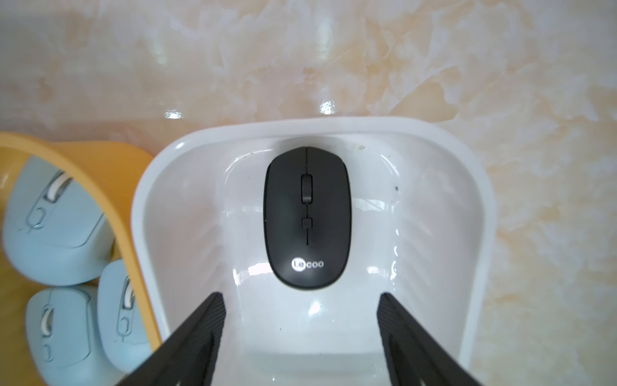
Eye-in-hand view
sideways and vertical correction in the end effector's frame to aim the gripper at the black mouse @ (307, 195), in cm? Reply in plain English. To line the gripper up with the black mouse @ (307, 195) in its own frame, it should move 0.2 centimetres right and 2.5 centimetres up.
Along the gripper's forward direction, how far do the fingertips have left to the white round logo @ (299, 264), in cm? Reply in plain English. The along-axis distance from the fingertips to the white round logo @ (299, 264) works out to 4.0 centimetres.
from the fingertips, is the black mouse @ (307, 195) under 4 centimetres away no
